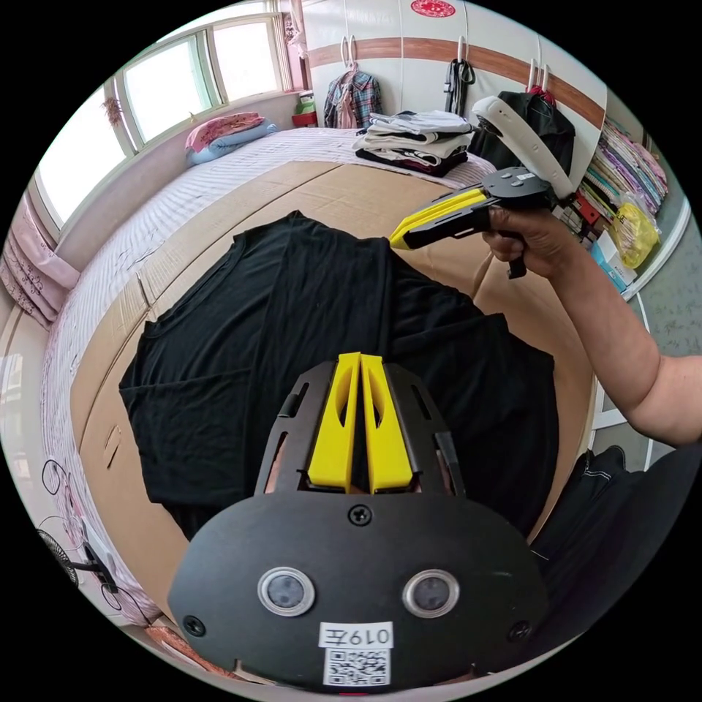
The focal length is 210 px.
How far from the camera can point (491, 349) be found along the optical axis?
211 mm

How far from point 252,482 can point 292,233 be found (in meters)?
0.381

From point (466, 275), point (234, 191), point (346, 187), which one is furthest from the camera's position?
point (234, 191)

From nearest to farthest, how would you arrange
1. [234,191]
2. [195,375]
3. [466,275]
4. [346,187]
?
[195,375], [466,275], [346,187], [234,191]

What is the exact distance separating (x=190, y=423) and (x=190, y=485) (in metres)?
0.081

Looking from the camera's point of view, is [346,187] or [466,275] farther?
[346,187]

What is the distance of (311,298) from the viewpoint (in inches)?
10.31

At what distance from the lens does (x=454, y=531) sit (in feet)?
0.133

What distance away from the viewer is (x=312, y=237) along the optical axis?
310 millimetres

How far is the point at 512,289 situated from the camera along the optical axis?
0.852ft

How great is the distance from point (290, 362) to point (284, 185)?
22.23 inches

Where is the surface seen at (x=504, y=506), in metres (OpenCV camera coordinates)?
(0.172, 0.171, 0.159)

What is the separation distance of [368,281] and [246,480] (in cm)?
27.9

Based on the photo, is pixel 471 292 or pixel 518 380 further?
pixel 471 292

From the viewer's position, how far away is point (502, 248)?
16.1 centimetres

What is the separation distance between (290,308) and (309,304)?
0.026 meters

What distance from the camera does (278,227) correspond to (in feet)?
1.130

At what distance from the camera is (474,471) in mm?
177

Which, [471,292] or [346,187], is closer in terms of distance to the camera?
[471,292]

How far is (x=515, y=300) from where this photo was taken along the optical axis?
0.825 feet

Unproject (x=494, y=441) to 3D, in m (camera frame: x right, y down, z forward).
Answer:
(0.155, 0.093, 0.185)

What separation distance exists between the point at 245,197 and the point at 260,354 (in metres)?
0.555

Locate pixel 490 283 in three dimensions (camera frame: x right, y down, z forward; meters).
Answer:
(0.209, -0.113, 0.265)
